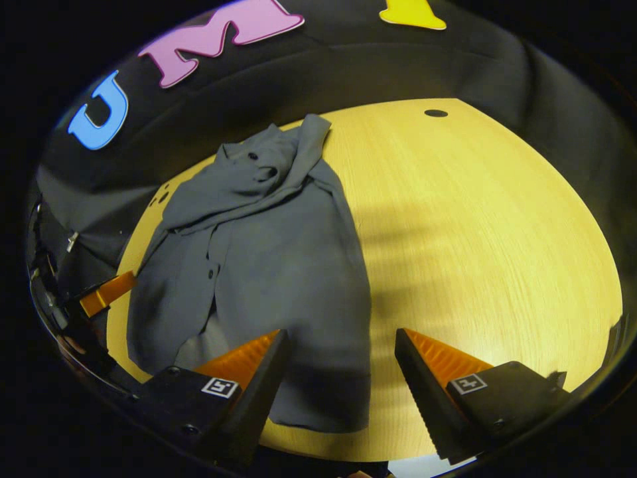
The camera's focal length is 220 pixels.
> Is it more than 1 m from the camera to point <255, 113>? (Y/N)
N
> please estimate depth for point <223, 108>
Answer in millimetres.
approx. 423 mm
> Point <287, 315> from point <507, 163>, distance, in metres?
approx. 0.384 m
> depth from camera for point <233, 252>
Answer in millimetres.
approx. 281 mm
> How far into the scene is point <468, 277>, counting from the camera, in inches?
approx. 6.3 in
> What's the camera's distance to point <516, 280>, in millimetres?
approx. 132 mm
